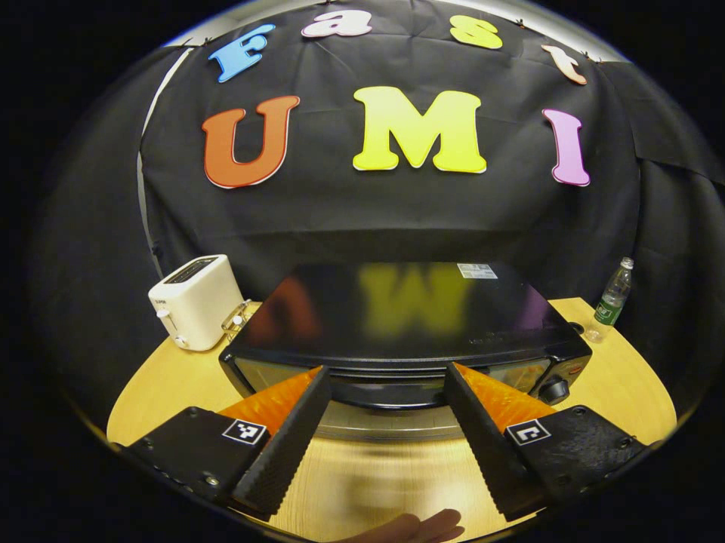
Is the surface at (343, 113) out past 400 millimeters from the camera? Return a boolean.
true

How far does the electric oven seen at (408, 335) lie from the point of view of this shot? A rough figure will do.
174 millimeters

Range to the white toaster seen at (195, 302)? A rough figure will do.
367 millimeters

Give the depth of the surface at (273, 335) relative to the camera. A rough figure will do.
182 millimeters

